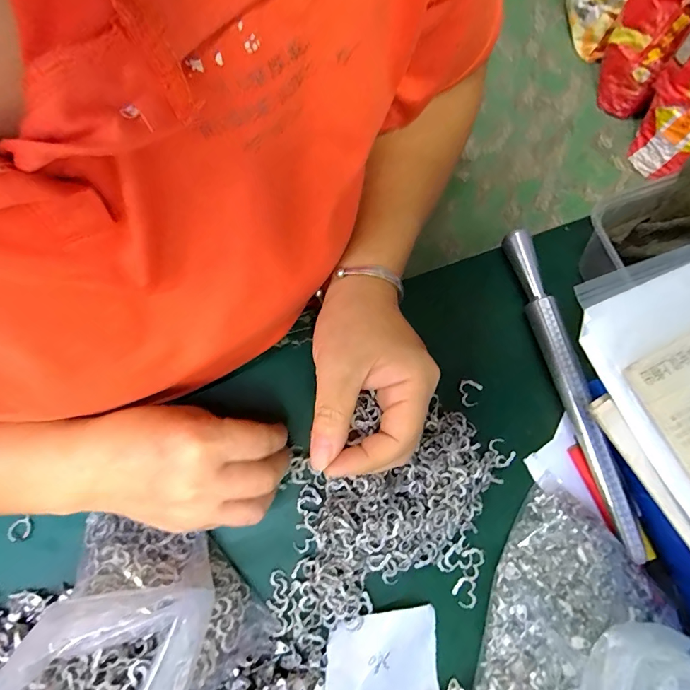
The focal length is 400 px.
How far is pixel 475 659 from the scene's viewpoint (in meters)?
0.253

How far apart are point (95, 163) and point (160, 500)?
16.4 centimetres

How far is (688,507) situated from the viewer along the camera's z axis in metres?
0.189

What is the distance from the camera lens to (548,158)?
125.8cm

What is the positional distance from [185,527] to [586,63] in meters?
1.794

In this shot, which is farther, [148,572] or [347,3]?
[148,572]

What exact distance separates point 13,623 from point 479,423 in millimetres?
335

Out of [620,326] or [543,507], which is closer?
[620,326]

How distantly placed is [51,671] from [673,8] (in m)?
1.820

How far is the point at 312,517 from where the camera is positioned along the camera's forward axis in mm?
274

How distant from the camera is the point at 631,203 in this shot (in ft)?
0.950

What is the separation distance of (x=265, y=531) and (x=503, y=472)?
0.172m

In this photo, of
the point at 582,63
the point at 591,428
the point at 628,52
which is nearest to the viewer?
the point at 591,428

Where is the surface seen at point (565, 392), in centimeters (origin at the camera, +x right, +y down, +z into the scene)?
(15.8, 3.4, 28.3)

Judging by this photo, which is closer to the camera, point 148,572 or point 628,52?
point 148,572

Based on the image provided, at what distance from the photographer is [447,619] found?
0.261m

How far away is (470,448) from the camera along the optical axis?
0.889 feet

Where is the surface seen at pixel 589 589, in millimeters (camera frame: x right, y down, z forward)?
(150, 150, 243)

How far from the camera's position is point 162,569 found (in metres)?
0.245

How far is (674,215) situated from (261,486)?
0.327m

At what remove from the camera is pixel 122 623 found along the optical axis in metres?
0.221

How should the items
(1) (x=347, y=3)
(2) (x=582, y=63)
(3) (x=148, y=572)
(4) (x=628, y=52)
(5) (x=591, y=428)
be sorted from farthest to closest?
(2) (x=582, y=63) > (4) (x=628, y=52) > (5) (x=591, y=428) > (3) (x=148, y=572) > (1) (x=347, y=3)

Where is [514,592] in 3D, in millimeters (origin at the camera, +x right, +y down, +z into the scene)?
(108, 158, 253)
